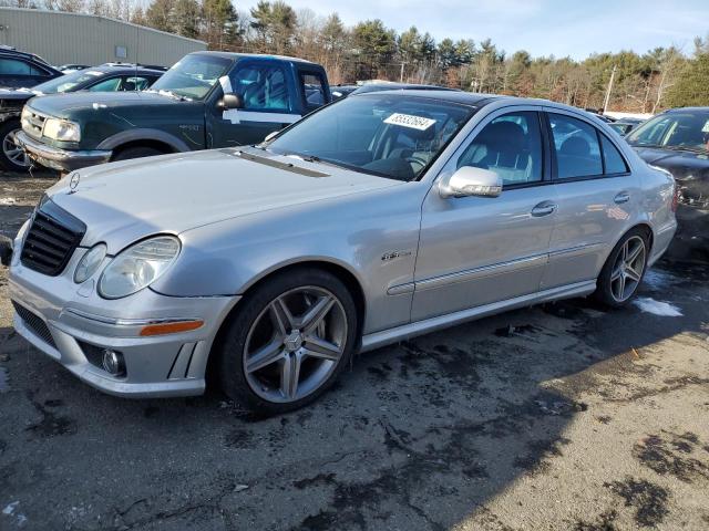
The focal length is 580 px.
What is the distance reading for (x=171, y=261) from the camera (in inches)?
94.0

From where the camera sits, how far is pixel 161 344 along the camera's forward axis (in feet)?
7.87

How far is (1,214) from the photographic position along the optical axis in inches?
238

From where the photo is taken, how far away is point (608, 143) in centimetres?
448

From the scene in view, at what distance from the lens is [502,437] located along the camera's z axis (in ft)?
9.51

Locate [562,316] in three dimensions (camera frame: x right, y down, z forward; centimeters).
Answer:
(166, 41, 465)

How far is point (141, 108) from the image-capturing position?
6.00m

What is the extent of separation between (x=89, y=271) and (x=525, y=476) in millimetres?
2120

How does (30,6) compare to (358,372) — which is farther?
(30,6)

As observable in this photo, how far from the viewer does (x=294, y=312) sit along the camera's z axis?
2.90 metres

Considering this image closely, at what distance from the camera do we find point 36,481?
226 cm

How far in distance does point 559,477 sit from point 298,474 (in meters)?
1.18

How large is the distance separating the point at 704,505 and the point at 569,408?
2.67 feet

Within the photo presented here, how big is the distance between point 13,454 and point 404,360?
2110mm

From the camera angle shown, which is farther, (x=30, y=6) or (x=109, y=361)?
(x=30, y=6)

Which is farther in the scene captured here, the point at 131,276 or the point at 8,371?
the point at 8,371

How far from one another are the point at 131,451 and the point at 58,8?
69408mm

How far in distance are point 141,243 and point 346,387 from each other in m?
1.38

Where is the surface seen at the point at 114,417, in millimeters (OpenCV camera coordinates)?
(-1120, 711, 2715)

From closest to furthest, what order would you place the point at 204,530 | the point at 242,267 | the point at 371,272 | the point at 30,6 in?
the point at 204,530, the point at 242,267, the point at 371,272, the point at 30,6

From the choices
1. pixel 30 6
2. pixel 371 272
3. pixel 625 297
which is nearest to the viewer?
pixel 371 272

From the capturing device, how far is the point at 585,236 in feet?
13.7

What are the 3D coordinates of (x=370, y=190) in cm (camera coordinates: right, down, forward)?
(8, -39, 304)
